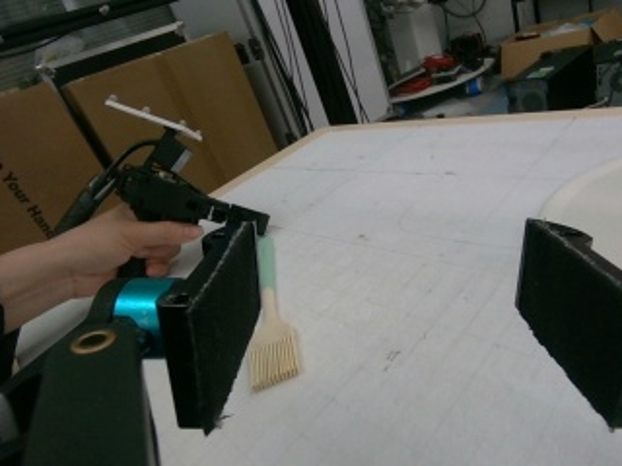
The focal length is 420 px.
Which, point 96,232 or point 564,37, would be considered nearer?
point 96,232

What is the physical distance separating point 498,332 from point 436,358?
0.119ft

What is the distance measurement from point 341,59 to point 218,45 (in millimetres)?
780

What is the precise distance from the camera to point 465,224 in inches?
12.67

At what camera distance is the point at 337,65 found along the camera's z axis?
1472 mm

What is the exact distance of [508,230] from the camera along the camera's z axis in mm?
294

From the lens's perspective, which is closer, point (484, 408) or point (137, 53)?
point (484, 408)

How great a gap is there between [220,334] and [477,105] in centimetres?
272.8

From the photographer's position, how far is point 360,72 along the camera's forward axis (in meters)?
2.427

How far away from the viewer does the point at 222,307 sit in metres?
0.084

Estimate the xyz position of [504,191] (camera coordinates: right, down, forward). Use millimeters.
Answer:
(162, -35, 340)

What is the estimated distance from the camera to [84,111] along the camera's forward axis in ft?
5.714

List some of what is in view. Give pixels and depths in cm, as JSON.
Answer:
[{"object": "cardboard box", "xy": [0, 166], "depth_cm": 163.2}]

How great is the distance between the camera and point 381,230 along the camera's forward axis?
1.191 ft

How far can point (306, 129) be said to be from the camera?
4.914 ft

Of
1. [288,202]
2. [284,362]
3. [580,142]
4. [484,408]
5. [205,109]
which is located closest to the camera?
[484,408]

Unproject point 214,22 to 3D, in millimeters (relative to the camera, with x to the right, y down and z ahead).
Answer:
(-491, -1089, 2215)

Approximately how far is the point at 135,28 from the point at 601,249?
108.23 inches
